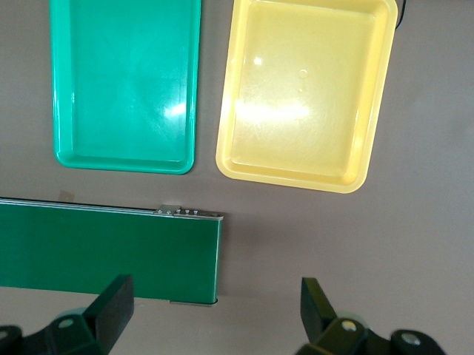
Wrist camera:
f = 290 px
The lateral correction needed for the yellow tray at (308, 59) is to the right.
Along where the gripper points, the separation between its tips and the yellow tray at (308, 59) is 0.361 m.
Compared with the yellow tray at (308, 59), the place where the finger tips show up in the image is lower.
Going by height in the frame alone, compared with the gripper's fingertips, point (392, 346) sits lower.
